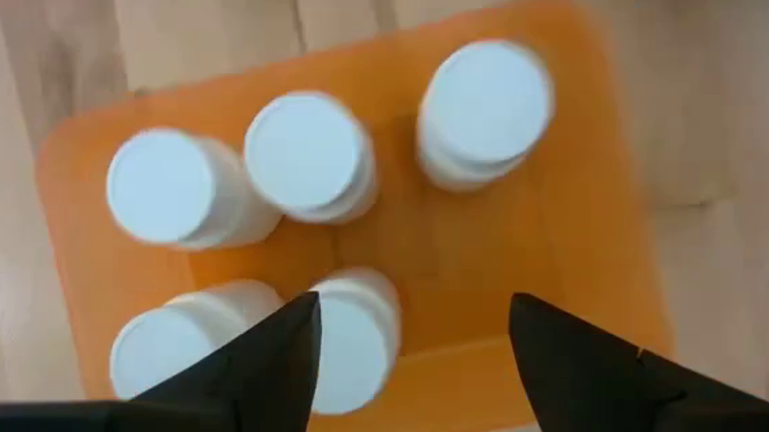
(1) how far do I still have to push forward to be even with the bottle
(in m)
Solution: 0.037 m ahead.
(2) left or right for the orange plastic basket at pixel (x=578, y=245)
Solution: Pretty sure it's right.
(3) How far across, left or right, is the bottle from the jaws (m)?
Solution: Roughly 0.021 m right for the bottle.
(4) Given the gripper's current pointing direction, how far ahead of the fingertips is the orange plastic basket (m)?
Solution: 0.088 m along the approach axis.
